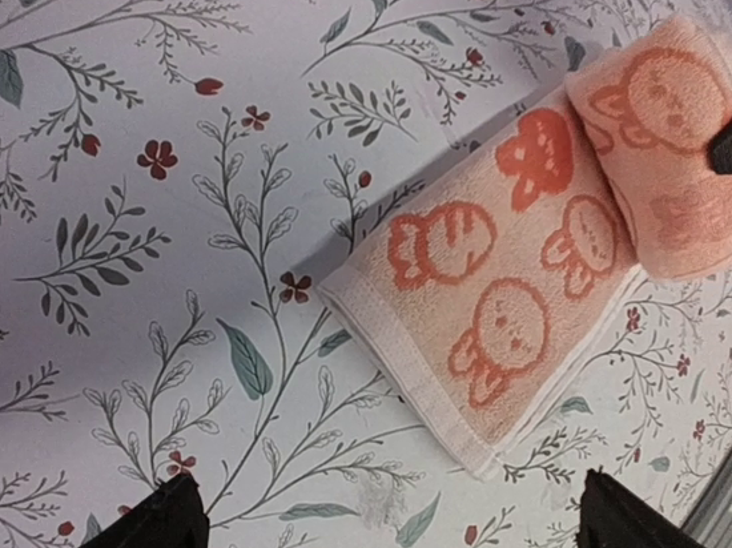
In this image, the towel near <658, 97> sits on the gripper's right.
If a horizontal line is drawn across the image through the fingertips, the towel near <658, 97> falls above it.
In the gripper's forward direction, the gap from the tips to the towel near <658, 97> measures 11.9 cm.
